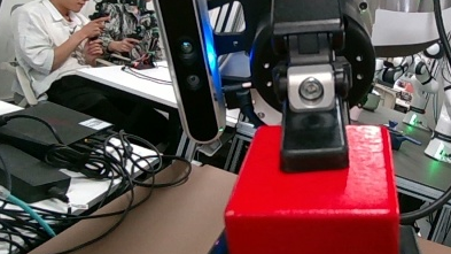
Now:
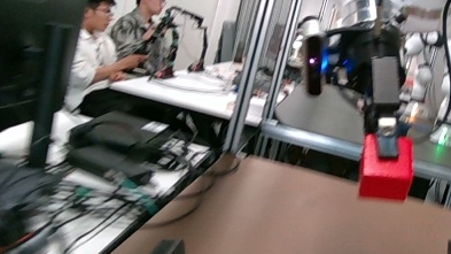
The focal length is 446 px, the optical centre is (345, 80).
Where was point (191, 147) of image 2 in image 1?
[136, 150]
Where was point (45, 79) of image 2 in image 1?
out of view
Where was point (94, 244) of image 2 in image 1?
out of view
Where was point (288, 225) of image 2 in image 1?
out of view
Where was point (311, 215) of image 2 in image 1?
hidden
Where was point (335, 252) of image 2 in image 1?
out of view
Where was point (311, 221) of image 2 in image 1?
out of view
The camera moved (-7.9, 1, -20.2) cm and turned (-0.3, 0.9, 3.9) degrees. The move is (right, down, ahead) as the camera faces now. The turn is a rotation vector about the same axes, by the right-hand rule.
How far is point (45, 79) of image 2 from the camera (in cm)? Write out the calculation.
Same point in image 1: out of view, so can't triangulate
Estimated depth ~ 87.0 cm
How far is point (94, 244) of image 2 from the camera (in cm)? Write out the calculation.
Same point in image 1: out of view, so can't triangulate
Estimated depth ~ 74.6 cm
